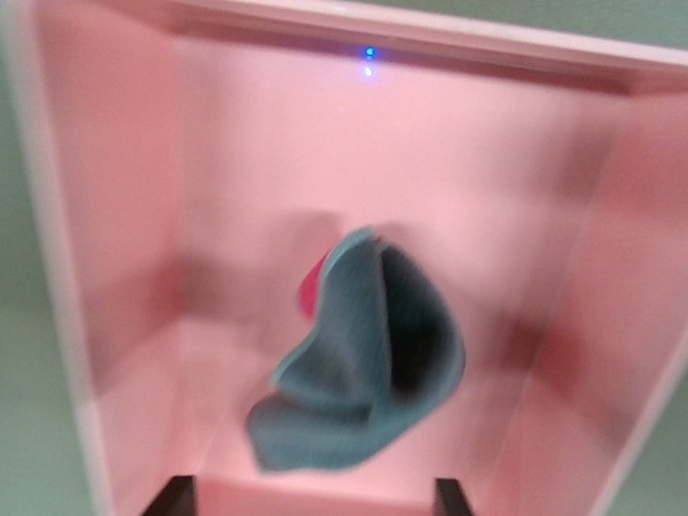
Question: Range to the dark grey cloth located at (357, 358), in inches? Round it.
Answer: 9 inches

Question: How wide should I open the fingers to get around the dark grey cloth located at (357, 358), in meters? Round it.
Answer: 0.07 meters

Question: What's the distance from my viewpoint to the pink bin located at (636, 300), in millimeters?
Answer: 219 millimeters

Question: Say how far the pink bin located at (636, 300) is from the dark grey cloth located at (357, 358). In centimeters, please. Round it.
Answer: 12 centimeters

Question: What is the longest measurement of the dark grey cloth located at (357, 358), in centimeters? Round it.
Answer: 11 centimeters

